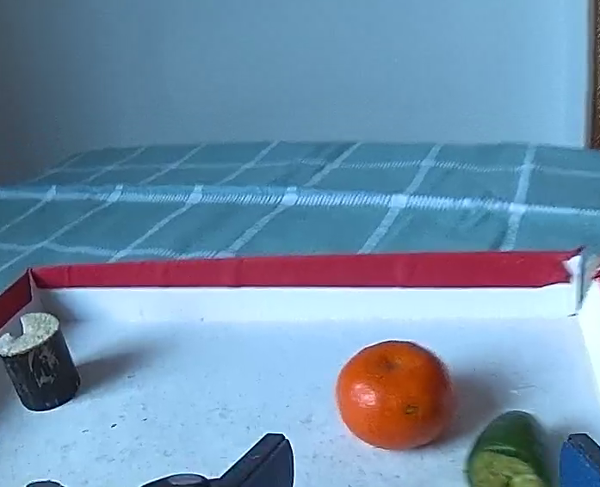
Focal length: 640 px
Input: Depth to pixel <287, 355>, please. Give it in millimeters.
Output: about 304 millimeters
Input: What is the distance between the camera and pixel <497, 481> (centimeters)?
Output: about 19.5 centimeters
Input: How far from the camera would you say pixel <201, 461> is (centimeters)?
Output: about 24.5 centimeters
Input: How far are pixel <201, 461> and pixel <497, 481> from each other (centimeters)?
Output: about 11.7 centimeters
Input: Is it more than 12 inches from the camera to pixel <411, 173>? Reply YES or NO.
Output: YES
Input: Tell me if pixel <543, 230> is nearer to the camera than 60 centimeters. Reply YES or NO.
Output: YES
